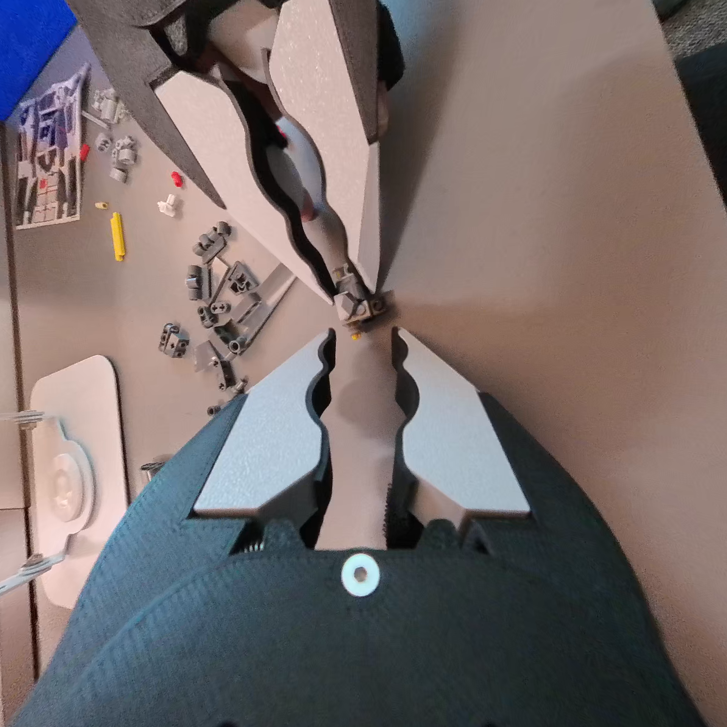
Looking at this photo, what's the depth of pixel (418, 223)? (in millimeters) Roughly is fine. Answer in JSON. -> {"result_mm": 154}
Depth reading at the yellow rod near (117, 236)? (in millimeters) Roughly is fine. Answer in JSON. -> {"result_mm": 265}
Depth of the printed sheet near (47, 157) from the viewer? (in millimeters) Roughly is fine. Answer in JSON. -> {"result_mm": 333}
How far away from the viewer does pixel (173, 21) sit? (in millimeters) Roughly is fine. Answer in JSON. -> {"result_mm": 94}
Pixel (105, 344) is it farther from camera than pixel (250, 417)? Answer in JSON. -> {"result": true}
